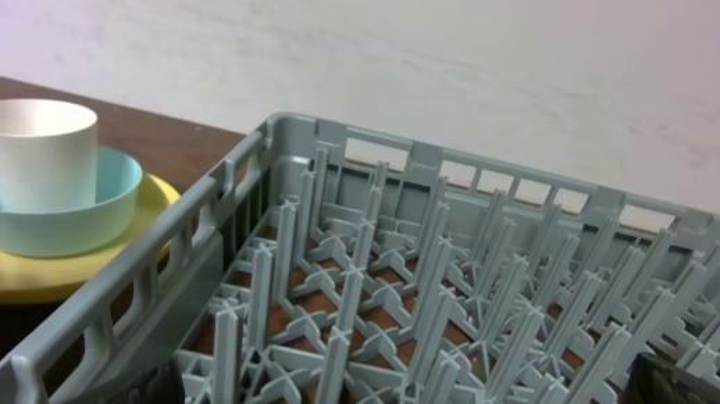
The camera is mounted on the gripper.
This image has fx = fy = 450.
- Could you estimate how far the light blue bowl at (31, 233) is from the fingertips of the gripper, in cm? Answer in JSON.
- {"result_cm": 32.3}
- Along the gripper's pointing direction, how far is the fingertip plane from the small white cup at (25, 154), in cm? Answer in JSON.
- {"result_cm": 21.8}
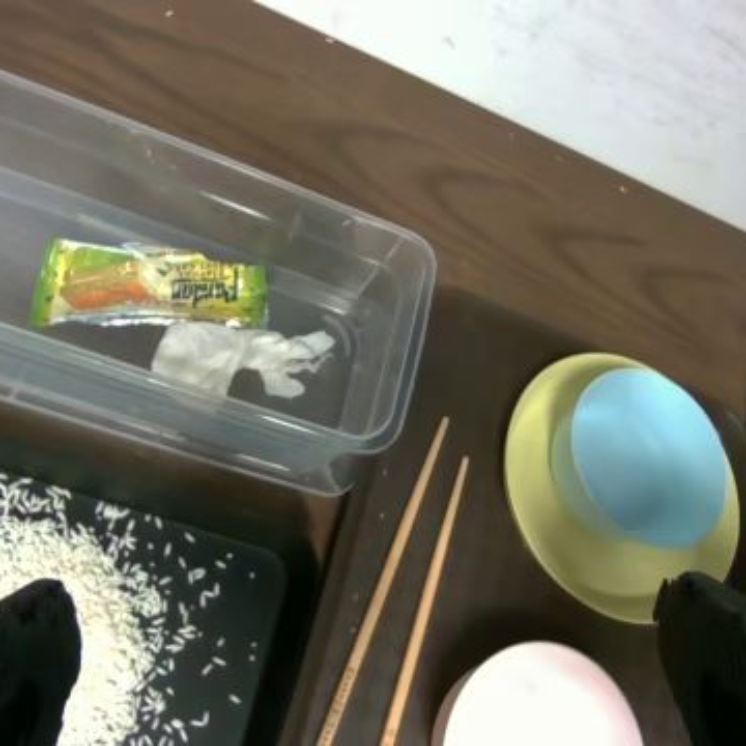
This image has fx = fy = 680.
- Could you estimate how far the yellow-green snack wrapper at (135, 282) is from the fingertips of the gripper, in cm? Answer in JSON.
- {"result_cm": 35.3}
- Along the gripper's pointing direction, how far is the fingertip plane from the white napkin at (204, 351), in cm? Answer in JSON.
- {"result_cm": 28.5}
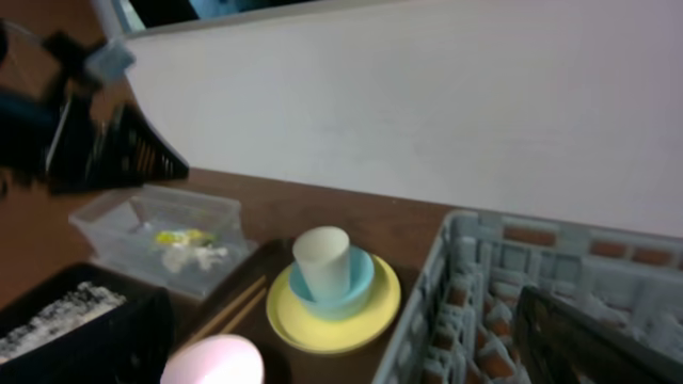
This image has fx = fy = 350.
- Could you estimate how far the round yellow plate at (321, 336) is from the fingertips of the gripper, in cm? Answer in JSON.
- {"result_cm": 37.5}
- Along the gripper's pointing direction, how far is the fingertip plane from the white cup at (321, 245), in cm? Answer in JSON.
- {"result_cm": 33.2}
